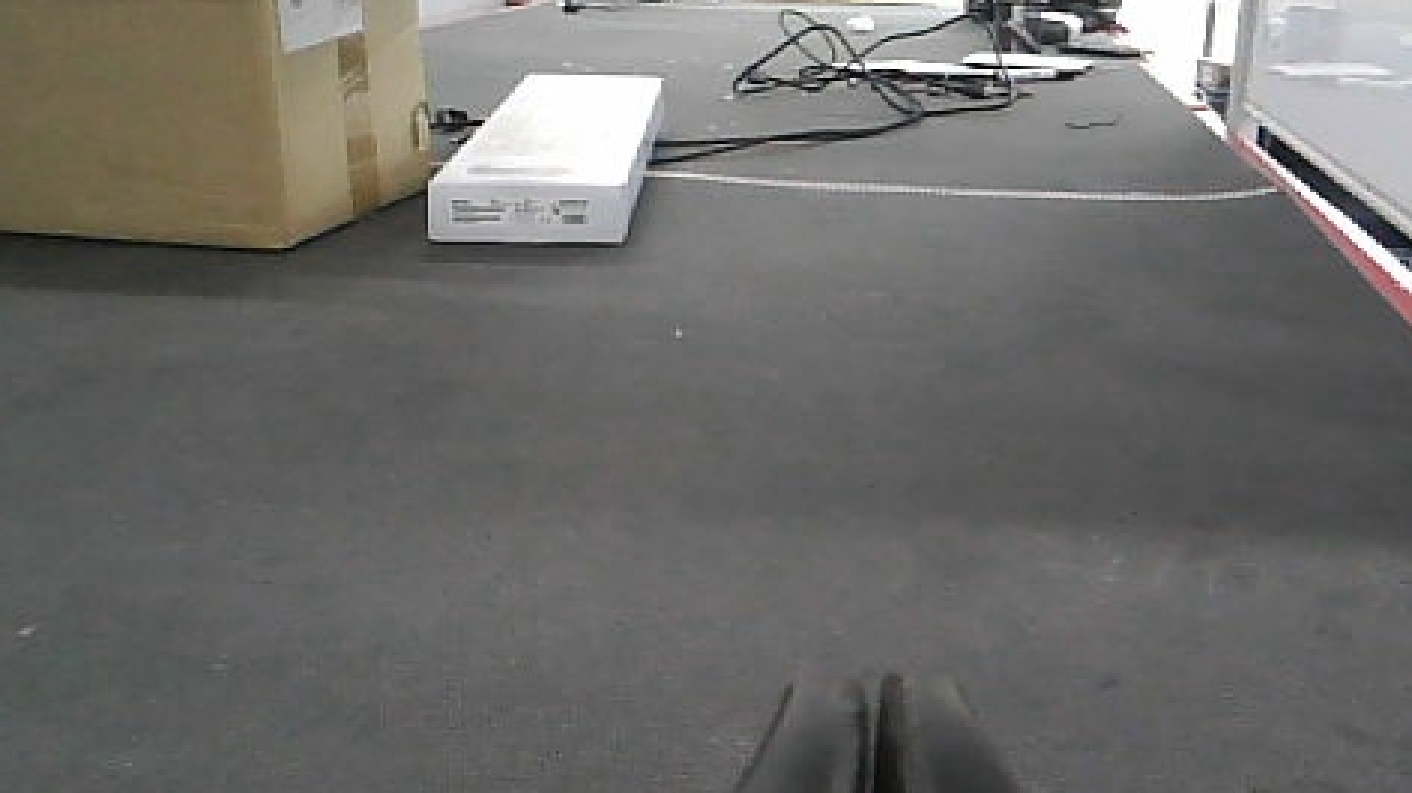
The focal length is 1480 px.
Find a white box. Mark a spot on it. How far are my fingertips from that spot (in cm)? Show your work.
Where the fingertips would meet: at (873, 786), depth ≈ 12.0 cm
White box: at (551, 172), depth ≈ 108.3 cm
Ahead = object depth − fingertip depth = 108.3 − 12.0 = 96.3 cm
Right of the fingertips ≈ -23.3 cm
Down from the fingertips ≈ -20.8 cm
Total distance = √(ahead² + right² + down²) = √(96.3² + (-23.3)² + (-20.8)²) = 101.2 cm
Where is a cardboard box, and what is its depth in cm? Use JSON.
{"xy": [118, 91], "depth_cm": 98.6}
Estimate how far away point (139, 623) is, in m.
0.525
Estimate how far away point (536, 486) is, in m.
0.652
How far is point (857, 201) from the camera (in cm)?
124.8
